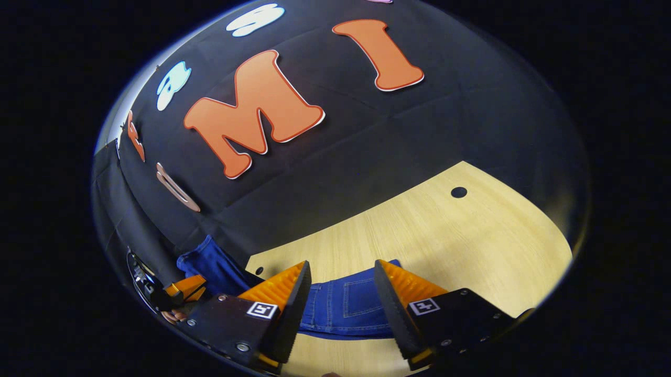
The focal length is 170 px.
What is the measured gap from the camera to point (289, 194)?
0.510 meters

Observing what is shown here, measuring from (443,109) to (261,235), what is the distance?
2.810 feet

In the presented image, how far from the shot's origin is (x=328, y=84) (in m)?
0.322

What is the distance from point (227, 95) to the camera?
0.960ft

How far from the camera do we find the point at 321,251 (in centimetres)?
55.1

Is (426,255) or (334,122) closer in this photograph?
(426,255)

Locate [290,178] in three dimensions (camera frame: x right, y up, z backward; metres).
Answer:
(-0.136, 0.049, -0.471)

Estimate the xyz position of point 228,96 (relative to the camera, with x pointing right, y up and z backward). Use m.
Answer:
(-0.282, 0.285, -0.295)

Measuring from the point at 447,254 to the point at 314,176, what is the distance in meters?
0.424

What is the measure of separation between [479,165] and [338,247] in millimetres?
688

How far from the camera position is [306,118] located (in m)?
0.366

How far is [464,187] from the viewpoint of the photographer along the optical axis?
1.432 ft

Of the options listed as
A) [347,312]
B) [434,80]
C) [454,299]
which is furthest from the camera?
[434,80]

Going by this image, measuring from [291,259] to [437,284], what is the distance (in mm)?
514

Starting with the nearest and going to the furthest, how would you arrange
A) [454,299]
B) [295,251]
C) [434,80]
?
[454,299], [434,80], [295,251]

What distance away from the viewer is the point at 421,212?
46.1 cm

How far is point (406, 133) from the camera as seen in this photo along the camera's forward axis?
42.6 centimetres

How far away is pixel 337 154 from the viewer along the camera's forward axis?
44.4 centimetres

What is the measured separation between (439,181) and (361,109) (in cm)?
40.8

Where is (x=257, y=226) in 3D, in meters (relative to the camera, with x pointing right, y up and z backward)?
(-0.312, -0.150, -0.594)

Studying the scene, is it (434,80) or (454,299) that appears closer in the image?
(454,299)

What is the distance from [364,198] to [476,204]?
1.226 feet

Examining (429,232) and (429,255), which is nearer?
(429,255)
